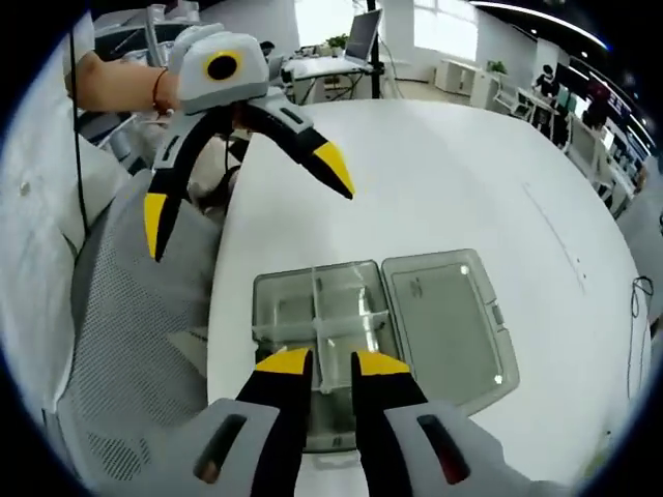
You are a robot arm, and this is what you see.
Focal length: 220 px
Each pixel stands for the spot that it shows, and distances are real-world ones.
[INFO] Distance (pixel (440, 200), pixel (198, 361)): 39.7 cm
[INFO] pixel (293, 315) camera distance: 21.9 cm
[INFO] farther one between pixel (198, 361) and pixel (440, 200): Pixel (440, 200)
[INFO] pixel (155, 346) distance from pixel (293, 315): 16.5 cm
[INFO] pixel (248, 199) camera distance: 33.4 cm
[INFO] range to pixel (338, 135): 43.2 cm
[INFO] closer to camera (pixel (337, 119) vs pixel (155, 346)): Pixel (155, 346)
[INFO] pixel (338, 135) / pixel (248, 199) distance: 24.8 cm
